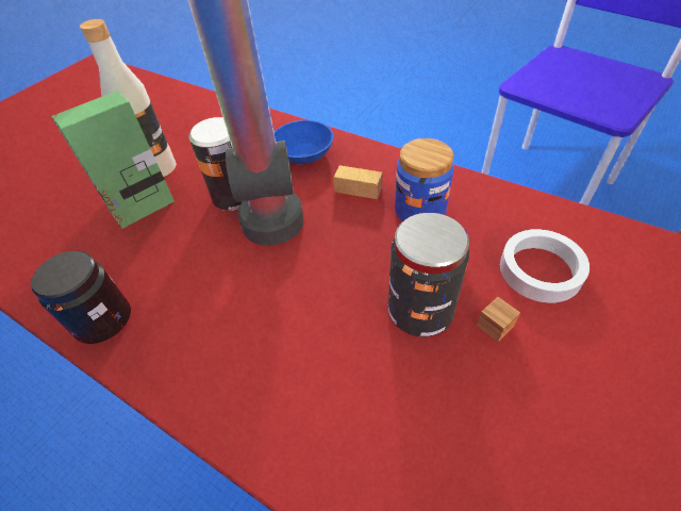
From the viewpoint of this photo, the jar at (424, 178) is 55 cm away.
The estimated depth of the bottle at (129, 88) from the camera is 62 cm.
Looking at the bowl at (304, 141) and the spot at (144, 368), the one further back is the bowl at (304, 141).
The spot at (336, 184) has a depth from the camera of 66 cm.
